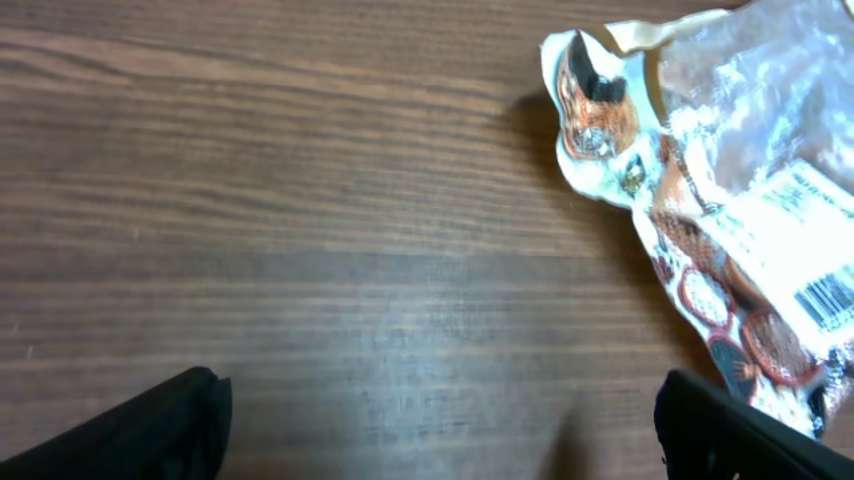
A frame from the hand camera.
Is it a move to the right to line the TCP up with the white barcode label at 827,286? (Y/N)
Y
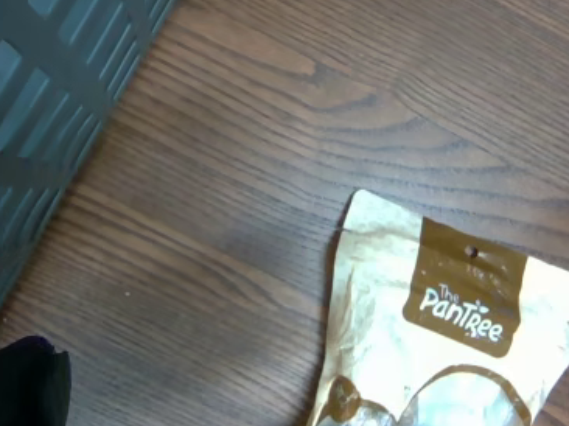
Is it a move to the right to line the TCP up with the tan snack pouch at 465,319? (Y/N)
Y
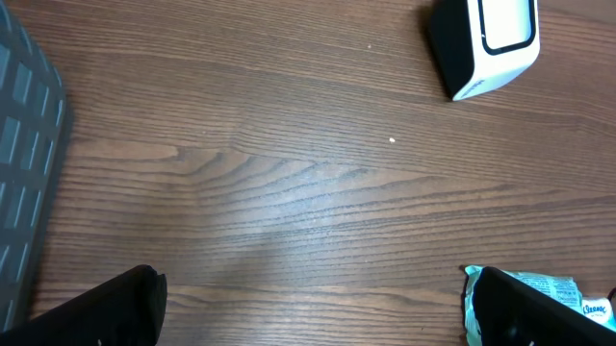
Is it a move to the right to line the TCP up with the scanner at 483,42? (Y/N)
Y
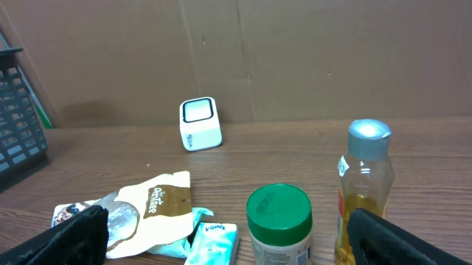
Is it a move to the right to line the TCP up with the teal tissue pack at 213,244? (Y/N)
N
